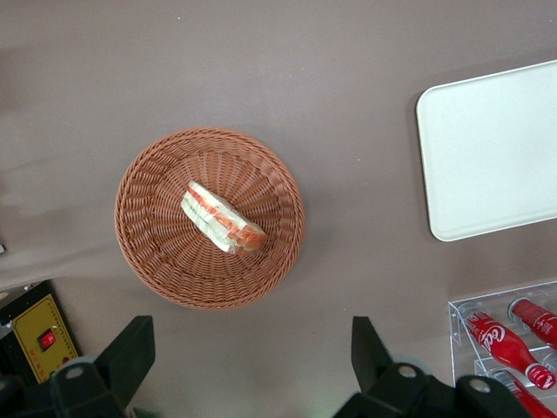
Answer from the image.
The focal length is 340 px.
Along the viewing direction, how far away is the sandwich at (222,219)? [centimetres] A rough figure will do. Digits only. 47
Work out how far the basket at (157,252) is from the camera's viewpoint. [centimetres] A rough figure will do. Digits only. 57
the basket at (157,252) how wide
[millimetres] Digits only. 291
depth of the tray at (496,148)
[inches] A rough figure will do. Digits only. 22
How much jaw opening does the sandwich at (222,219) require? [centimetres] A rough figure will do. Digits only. 5
